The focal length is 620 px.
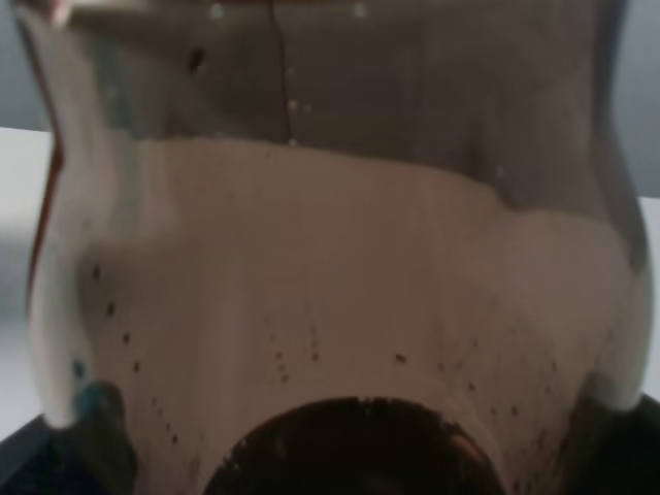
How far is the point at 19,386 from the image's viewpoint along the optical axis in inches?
10.36

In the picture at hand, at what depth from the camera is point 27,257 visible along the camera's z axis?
0.320 metres

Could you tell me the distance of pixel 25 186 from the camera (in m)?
0.366

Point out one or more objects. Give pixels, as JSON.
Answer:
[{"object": "bottle", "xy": [340, 268]}]

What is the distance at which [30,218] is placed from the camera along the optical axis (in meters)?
0.344
